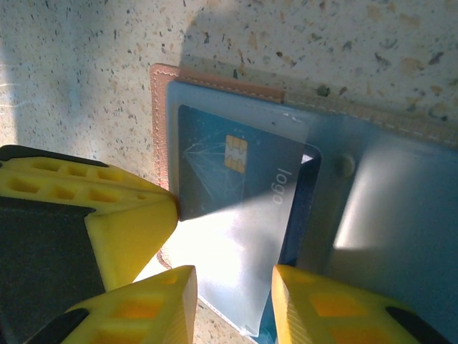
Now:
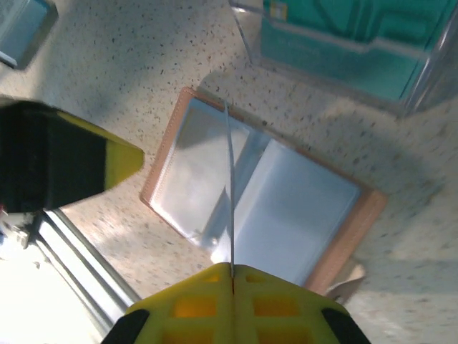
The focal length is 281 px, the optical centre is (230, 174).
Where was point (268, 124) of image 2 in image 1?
[333, 92]
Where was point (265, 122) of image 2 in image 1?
[325, 90]
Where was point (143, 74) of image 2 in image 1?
[94, 47]
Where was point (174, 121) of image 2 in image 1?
[153, 119]
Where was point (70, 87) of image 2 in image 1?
[35, 92]
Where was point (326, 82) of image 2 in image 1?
out of view
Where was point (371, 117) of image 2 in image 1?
out of view
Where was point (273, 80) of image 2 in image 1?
out of view
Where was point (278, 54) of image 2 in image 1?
out of view
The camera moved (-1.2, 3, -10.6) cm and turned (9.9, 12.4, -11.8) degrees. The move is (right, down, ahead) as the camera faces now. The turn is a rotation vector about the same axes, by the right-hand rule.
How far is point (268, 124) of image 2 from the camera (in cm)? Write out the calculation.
Same point in image 1: (333, 92)
Lens distortion: small
Corrected for the turn = (333, 92) rotated by (-9.9, -12.4, 11.8) degrees = (275, 160)
Parallax in y = 160 − 124 = 36 px
Pixels from centre = 160 − 174 = -14 px
Depth = (focal length × move down − pixels from centre × move ahead) ÷ parallax = (281 × 3 − (-14) × (-10.6)) ÷ 36 = (843 − 148.4) ÷ 36 = 694.6 ÷ 36 = 19.3 cm
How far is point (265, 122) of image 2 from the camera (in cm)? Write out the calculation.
Same point in image 1: (325, 90)
Lens distortion: small
Corrected for the turn = (325, 90) rotated by (-9.9, -12.4, 11.8) degrees = (268, 157)
Parallax in y = 157 − 122 = 35 px
Pixels from centre = 157 − 174 = -17 px
Depth = (focal length × move down − pixels from centre × move ahead) ÷ parallax = (281 × 3 − (-17) × (-10.6)) ÷ 35 = (843 − 180.2) ÷ 35 = 662.8 ÷ 35 = 18.9 cm
